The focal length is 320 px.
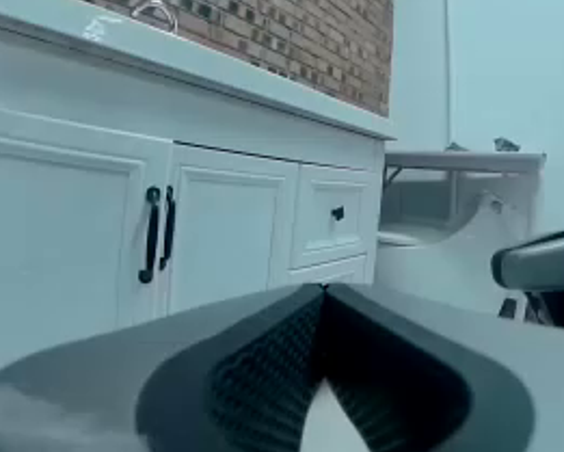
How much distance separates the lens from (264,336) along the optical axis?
0.09 metres

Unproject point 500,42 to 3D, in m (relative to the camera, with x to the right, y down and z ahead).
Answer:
(1.094, -0.839, 1.224)

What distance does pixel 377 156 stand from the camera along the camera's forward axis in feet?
2.80

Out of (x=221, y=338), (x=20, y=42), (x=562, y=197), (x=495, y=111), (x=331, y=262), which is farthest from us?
(x=495, y=111)

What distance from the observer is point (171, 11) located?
0.81 m

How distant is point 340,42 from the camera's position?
4.366ft

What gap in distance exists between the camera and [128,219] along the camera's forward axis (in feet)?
1.50

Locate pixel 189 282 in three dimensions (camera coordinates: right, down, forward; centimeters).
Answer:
(-15.0, 9.5, 54.8)

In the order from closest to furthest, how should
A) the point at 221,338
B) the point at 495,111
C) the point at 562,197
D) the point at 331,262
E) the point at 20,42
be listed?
the point at 221,338 < the point at 20,42 < the point at 331,262 < the point at 562,197 < the point at 495,111

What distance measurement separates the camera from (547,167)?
1.19m

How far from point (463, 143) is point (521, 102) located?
0.35 meters

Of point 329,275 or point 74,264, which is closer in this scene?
point 74,264

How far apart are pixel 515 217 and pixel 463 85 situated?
0.80 metres

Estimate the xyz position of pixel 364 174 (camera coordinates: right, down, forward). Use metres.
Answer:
(0.211, -0.127, 0.820)

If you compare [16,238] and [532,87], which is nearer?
[16,238]

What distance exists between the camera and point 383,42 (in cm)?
156.3

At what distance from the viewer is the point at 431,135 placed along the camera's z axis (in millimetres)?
1541

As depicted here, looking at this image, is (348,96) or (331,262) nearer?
(331,262)

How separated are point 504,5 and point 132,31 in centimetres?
176.4

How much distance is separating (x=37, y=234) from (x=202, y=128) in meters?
0.28

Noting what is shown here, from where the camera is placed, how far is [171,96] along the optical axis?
0.45 meters

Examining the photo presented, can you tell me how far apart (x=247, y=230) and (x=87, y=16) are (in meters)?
0.42

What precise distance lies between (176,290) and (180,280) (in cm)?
1.9
